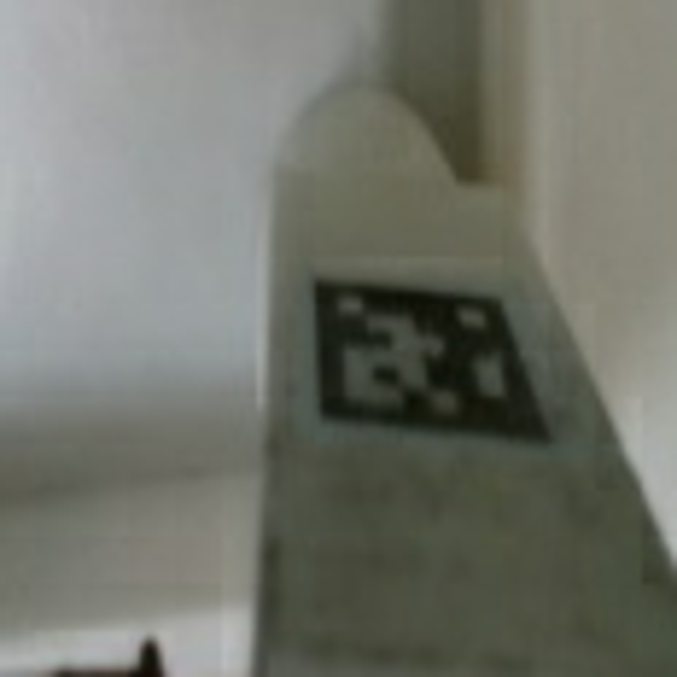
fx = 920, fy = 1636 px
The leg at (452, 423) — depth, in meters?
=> 0.085 m, roughly.
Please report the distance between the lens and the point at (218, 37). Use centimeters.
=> It's about 13.8 cm away.
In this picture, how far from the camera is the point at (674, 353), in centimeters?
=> About 12.6 cm from the camera.
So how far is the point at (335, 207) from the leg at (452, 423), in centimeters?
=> About 2.3 cm apart.
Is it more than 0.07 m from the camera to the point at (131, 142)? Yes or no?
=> yes
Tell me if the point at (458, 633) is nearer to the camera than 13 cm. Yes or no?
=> yes
